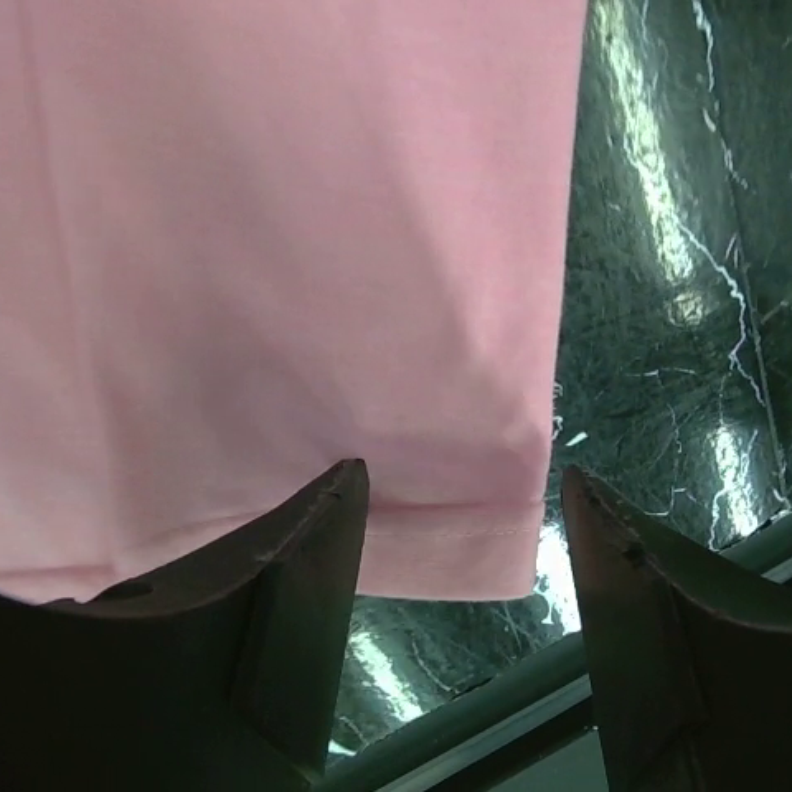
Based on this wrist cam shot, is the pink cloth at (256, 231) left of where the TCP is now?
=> Yes.
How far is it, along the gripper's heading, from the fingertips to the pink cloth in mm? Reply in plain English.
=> Looking down the gripper's axis, the fingertips are behind the pink cloth by 31 mm.
